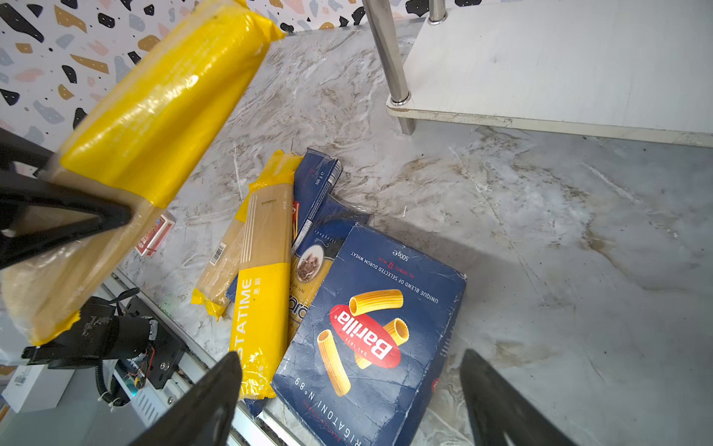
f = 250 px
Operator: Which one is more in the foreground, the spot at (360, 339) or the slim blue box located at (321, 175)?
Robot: The closer one is the spot at (360, 339).
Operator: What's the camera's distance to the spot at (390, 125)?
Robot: Roughly 44.7 centimeters.
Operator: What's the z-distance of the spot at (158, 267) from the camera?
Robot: The spot at (158, 267) sits about 53.4 centimeters away.
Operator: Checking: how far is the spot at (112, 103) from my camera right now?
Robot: I'd estimate 15.6 centimeters.
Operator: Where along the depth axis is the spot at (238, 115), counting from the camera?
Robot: Approximately 64.8 centimeters.
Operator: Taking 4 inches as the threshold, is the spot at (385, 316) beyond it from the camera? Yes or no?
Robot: Yes.
